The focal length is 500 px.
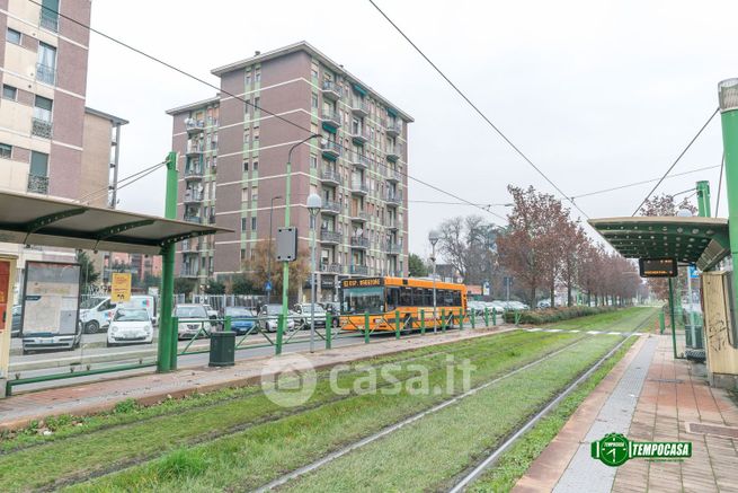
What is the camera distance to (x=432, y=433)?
6387 mm

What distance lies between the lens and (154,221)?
951 centimetres

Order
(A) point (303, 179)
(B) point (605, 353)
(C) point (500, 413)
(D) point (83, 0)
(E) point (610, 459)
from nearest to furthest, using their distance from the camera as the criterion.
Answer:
1. (E) point (610, 459)
2. (C) point (500, 413)
3. (B) point (605, 353)
4. (D) point (83, 0)
5. (A) point (303, 179)

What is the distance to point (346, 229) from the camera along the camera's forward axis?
5850cm

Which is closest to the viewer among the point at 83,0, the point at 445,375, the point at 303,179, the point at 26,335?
the point at 26,335

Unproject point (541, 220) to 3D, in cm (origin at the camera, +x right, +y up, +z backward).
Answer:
(1268, 191, -3700)

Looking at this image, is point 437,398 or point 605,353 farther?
point 605,353

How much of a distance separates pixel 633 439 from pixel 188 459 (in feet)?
17.0

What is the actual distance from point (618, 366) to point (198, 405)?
10.5 meters

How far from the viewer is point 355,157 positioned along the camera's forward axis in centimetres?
6047

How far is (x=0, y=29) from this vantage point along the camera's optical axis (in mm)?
30516

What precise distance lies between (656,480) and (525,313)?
3016cm

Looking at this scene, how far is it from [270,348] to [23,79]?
27051 mm

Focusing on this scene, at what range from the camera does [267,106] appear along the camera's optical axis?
5534 centimetres

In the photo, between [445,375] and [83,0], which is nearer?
[445,375]

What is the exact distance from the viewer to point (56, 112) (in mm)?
33656

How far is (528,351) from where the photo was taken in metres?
16.2

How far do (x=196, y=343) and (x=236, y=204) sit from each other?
39374mm

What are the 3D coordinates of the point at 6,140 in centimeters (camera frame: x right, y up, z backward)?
(-2219, 648, -3077)

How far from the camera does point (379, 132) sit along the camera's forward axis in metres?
65.0

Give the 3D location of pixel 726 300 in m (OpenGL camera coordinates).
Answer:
(6.93, -1.05, -9.76)

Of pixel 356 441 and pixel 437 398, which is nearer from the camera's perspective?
pixel 356 441

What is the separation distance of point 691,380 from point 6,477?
11.8 metres
